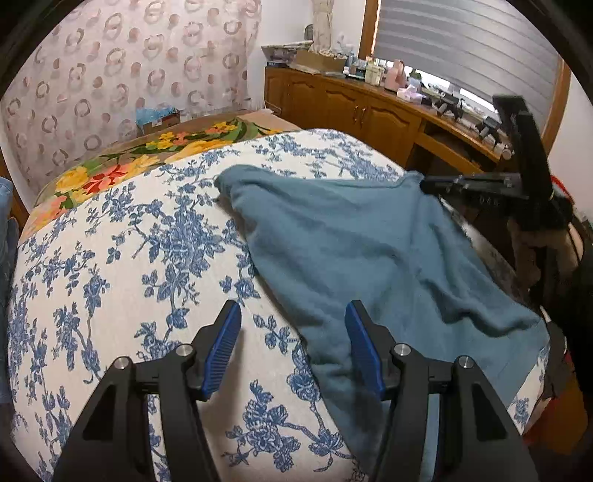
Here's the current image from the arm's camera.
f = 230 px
### Need to know if the spot at column 312, row 87 is further from the camera than the spot at column 217, row 211. Return a boolean.
true

### What distance separates the spot at column 286, row 332 from the spot at column 217, row 211 (centimeters)? Roughly is fine.
I get 12 centimetres.

### How far is the spot at column 392, row 389 from where the picture was taken (centimeters)? Roughly is fine.
Looks like 6 centimetres.

### Which has the larger depth value, the spot at column 367, row 113 or the spot at column 286, row 332?
The spot at column 367, row 113 sits farther back.

### is the camera less than 90 centimetres away from the spot at column 307, row 109
Return a boolean.
false

### If I'm looking through this camera, how far away is the spot at column 405, row 349 (centimeters)? Roughly is fine.
Looks like 7 centimetres.

